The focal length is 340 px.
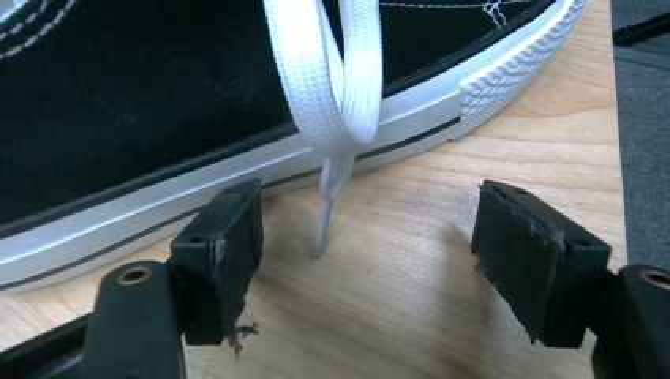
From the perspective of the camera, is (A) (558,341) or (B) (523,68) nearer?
(A) (558,341)

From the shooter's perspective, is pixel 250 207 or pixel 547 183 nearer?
pixel 250 207

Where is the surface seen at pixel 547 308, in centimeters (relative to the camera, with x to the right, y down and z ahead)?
(4.1, 2.3, 6.6)

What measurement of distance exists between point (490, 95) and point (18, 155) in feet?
0.423

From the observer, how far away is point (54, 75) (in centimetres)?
7.1

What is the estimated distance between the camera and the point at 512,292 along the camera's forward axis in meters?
0.076

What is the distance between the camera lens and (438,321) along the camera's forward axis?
98 mm

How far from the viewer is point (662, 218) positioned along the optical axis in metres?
0.796

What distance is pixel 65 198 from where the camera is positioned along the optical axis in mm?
87

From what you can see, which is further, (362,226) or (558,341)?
(362,226)

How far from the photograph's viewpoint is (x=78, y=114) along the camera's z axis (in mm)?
77

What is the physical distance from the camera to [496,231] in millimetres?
82

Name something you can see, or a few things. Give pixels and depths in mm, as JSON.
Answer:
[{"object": "sneaker", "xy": [157, 95], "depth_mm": 80}]

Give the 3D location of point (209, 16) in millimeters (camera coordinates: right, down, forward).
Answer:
(-28, -39, 76)

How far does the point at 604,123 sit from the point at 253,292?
14.2cm

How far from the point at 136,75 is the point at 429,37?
0.076 meters

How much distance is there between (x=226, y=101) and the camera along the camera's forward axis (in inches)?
3.41

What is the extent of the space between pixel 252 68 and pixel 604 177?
122 mm
